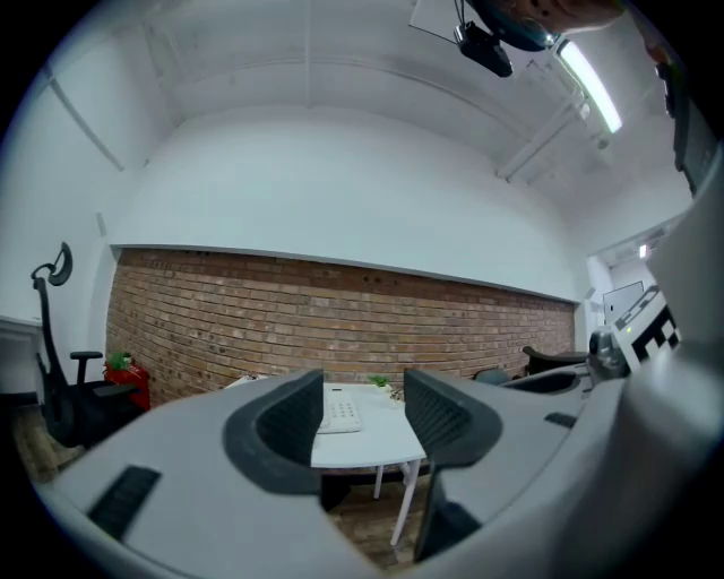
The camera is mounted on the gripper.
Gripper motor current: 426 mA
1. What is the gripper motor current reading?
The gripper motor current is 426 mA.
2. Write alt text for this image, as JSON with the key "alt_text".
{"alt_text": "Fisheye view past a gripper's dark jaws toward a white table in a room with a brick and white wall, with a black office chair on the left."}
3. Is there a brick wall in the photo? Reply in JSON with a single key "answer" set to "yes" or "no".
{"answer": "yes"}
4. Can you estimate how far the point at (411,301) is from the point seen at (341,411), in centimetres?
74.6 cm
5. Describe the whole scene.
A wide fisheye view shows an office-like room with white upper walls and a band of exposed brick below. A white table with a pale object and some greenery on it stands beyond the dark gripper jaws in the foreground. A black office chair is on the left, next to something red, and a bright strip light hangs from the ceiling on the upper right.
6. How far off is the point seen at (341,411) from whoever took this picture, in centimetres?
49.3 cm
